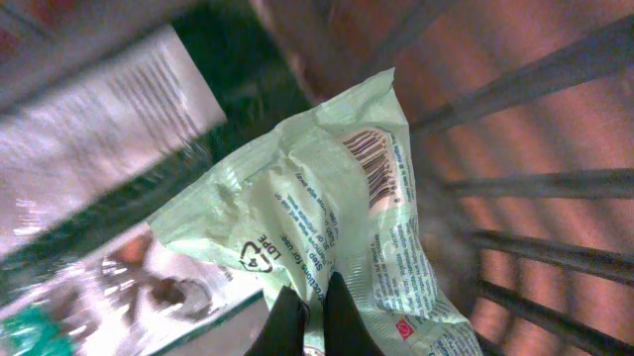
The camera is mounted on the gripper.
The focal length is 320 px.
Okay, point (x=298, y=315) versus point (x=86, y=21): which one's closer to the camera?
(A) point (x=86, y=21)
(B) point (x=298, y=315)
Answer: (B) point (x=298, y=315)
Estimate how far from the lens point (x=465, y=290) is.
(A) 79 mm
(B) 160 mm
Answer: (B) 160 mm
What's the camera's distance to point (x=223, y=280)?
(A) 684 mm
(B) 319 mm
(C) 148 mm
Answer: (C) 148 mm
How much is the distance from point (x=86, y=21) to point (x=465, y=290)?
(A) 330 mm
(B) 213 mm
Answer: (B) 213 mm
